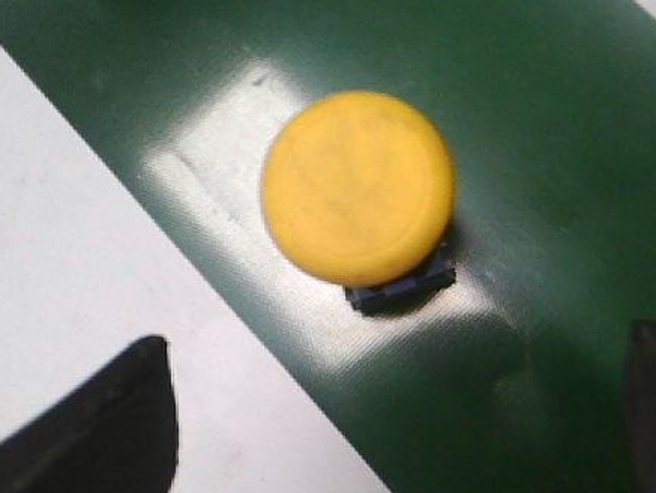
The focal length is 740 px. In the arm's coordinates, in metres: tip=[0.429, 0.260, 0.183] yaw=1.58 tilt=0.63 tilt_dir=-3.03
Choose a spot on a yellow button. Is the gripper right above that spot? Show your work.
Yellow button: at (358, 190)
Where the gripper would land: (436, 387)
Offset right in the image ≈ -0.012 m
Offset up in the image ≈ 0.038 m
Image right, in the arm's axes = (cos(yaw), sin(yaw)) = (cos(1.58), sin(1.58)) = (-0.009, 1.000)
Image up, in the arm's axes = (-sin(yaw), cos(yaw)) = (-1.000, -0.009)
Move = offset right · image right + offset up · image up = -0.012 · (-0.009, 1.000) + 0.038 · (-1.000, -0.009) = (-0.038, -0.012) m
Goal = tip + move = (0.429, 0.260) + (-0.038, -0.012) = (0.391, 0.248) m
Length of the move = √((-0.038)² + (-0.012)²) = 0.040 m
Lined up (within 0.02 m)? 0.040 ≥ 0.02, so no
